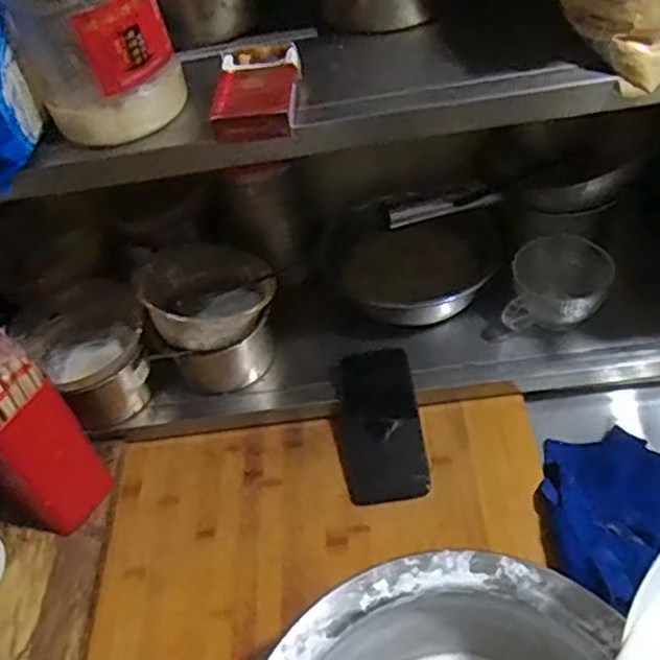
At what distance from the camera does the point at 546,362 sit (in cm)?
73.7

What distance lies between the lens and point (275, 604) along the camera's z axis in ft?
2.044

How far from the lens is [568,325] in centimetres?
73.4

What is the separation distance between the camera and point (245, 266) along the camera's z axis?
0.770 m

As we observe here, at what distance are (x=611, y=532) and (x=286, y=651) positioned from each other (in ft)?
1.026

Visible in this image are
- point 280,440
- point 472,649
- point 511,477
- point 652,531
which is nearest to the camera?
point 472,649

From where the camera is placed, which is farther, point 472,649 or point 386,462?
point 386,462

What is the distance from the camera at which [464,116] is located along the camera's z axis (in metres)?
0.517

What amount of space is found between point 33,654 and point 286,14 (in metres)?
0.620

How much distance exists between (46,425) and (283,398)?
0.823 ft

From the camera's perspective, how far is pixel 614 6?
0.476m

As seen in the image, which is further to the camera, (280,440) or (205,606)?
(280,440)

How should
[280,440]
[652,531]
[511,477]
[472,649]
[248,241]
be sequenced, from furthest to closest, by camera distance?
[248,241], [280,440], [511,477], [652,531], [472,649]

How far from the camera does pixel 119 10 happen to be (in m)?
0.472

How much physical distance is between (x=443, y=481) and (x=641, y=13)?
1.420 feet

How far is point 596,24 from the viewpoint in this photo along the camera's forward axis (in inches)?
19.37

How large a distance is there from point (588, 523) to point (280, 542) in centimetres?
28.0

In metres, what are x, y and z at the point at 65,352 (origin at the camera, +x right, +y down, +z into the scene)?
(-0.293, 0.025, 0.769)

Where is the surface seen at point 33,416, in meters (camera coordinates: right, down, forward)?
(-0.260, 0.076, 0.611)

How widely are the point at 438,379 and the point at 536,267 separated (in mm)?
176

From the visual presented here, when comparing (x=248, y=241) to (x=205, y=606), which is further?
(x=248, y=241)

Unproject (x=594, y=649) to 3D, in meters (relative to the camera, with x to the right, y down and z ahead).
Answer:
(0.173, 0.208, 0.455)

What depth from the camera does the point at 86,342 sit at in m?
0.775
